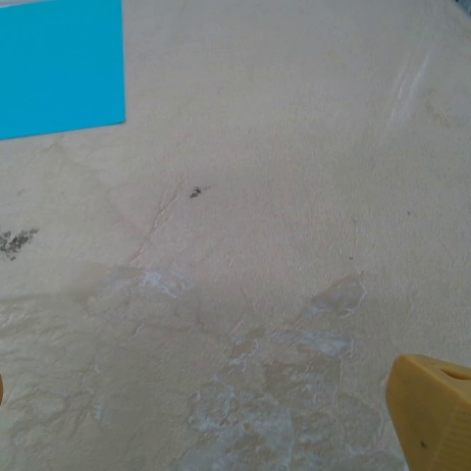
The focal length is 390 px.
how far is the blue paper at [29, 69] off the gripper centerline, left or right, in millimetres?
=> Left 124 mm
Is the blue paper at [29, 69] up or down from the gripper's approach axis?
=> Up
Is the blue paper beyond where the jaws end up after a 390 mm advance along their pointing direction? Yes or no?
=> No
